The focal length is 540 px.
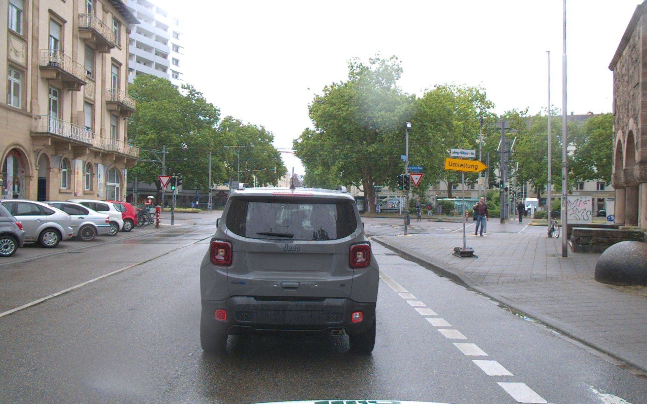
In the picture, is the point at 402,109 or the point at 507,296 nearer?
the point at 507,296

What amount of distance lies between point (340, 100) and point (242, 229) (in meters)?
69.2

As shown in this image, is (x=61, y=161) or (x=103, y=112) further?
(x=103, y=112)

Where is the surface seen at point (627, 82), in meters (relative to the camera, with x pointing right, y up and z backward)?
(9.91, 3.67, -18.04)

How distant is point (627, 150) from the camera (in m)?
18.3

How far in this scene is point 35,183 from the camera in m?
29.1

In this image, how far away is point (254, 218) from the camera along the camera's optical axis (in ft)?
16.1

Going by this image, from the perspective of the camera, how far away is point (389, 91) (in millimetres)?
77387

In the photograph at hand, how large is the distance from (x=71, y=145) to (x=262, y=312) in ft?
105

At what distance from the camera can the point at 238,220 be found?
503 cm

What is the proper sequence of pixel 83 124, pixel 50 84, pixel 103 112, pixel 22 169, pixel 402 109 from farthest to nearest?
pixel 402 109 > pixel 103 112 > pixel 83 124 > pixel 50 84 > pixel 22 169

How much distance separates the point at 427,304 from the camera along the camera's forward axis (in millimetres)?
8590

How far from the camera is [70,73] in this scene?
33.6 meters

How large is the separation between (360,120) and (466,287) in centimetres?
6326

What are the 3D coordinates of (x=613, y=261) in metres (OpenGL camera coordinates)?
(5.41, -1.13, -10.32)

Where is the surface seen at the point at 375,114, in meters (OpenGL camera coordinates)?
(5.98, 10.17, -68.94)

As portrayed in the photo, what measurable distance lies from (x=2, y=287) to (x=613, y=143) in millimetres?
20842

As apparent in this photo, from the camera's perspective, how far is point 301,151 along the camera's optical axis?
7374 centimetres

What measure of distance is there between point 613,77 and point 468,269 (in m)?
13.7

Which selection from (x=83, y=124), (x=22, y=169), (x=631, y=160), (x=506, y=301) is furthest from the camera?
(x=83, y=124)

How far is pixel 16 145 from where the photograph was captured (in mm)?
27127

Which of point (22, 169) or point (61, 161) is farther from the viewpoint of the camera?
point (61, 161)

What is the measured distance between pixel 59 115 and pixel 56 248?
17.1 metres
